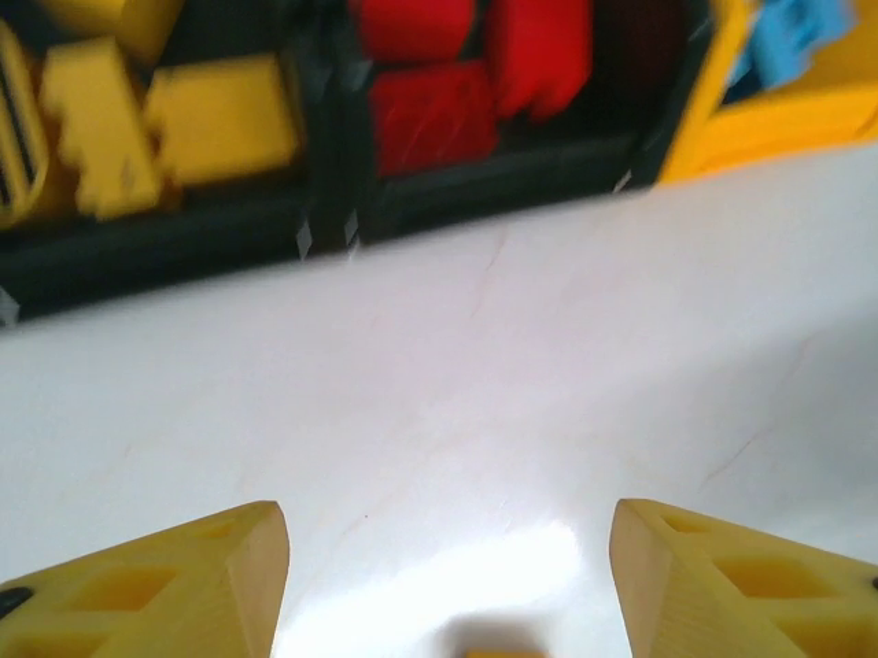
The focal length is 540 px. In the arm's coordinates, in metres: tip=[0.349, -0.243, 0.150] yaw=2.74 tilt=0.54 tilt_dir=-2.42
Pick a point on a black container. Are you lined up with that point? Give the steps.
Black container: at (80, 261)
Going straight down, the gripper lands at: (367, 427)
Gap right in the image ~ -0.090 m
Gap up in the image ~ 0.058 m
Image right, in the arm's axes = (cos(yaw), sin(yaw)) = (cos(2.74), sin(2.74)) = (-0.920, 0.391)
Image up, in the arm's axes = (-sin(yaw), cos(yaw)) = (-0.391, -0.920)
Move = gap right * image right + gap up * image up = -0.090 * (-0.920, 0.391) + 0.058 * (-0.391, -0.920) = (0.060, -0.089) m
Target = tip + move = (0.349, -0.243) + (0.060, -0.089) = (0.409, -0.332) m
Distance to move = sqrt(0.060**2 + (-0.089)**2) = 0.107 m
Lined up (within 0.02 m)? 0.107 >= 0.02, so no
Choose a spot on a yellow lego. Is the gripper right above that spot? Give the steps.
Yellow lego: at (221, 117)
Going straight down, the gripper lands at: (367, 427)
Gap right in the image ~ -0.051 m
Gap up in the image ~ 0.107 m
Image right, in the arm's axes = (cos(yaw), sin(yaw)) = (cos(2.74), sin(2.74)) = (-0.920, 0.391)
Image up, in the arm's axes = (-sin(yaw), cos(yaw)) = (-0.391, -0.920)
Move = gap right * image right + gap up * image up = -0.051 * (-0.920, 0.391) + 0.107 * (-0.391, -0.920) = (0.005, -0.118) m
Target = tip + move = (0.349, -0.243) + (0.005, -0.118) = (0.354, -0.361) m
Distance to move = sqrt(0.005**2 + (-0.118)**2) = 0.118 m
Lined up (within 0.02 m)? 0.118 >= 0.02, so no
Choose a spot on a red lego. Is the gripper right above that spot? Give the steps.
Red lego: at (538, 40)
Going straight down, the gripper lands at: (367, 427)
Gap right in the image ~ 0.057 m
Gap up in the image ~ 0.144 m
Image right, in the arm's axes = (cos(yaw), sin(yaw)) = (cos(2.74), sin(2.74)) = (-0.920, 0.391)
Image up, in the arm's axes = (-sin(yaw), cos(yaw)) = (-0.391, -0.920)
Move = gap right * image right + gap up * image up = 0.057 * (-0.920, 0.391) + 0.144 * (-0.391, -0.920) = (-0.109, -0.110) m
Target = tip + move = (0.349, -0.243) + (-0.109, -0.110) = (0.240, -0.353) m
Distance to move = sqrt((-0.109)**2 + (-0.110)**2) = 0.155 m
Lined up (within 0.02 m)? 0.155 >= 0.02, so no
